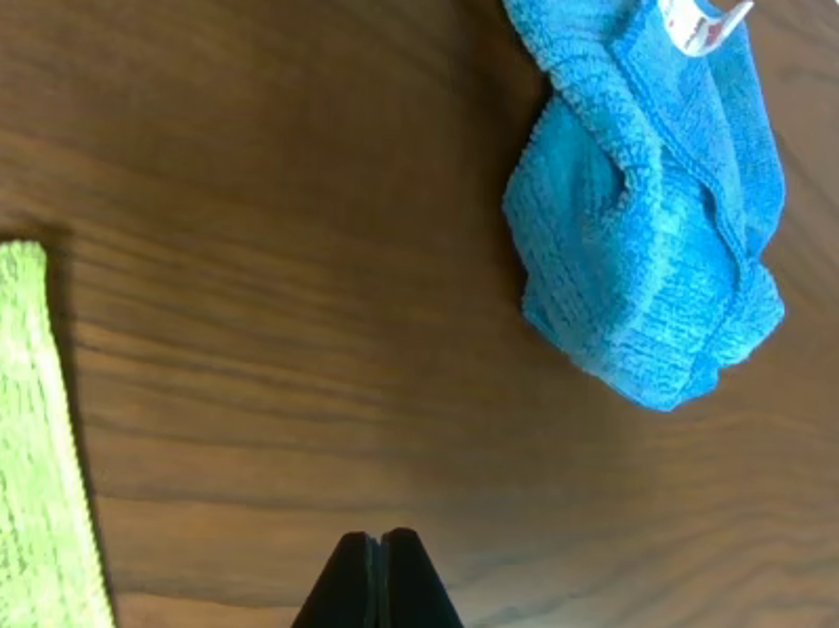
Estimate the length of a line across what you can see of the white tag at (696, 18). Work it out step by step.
Actual span ~ 2.6 cm
Opposite edges: (659, 3), (731, 33)
Span in the image = sqrt((731 - 659)**2 + (33 - 3)**2) = 78 px
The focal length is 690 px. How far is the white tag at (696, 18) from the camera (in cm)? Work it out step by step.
Distance from the camera = focal length * actual span / span in the image = 690 * 2.6 / 78 = 23.0 cm
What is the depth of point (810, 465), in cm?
40.1
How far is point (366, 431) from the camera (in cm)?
22.1
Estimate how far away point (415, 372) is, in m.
0.230
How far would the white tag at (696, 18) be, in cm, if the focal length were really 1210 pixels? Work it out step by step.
Distance from the camera = focal length * actual span / span in the image = 1210 * 2.6 / 78 = 40.3 cm
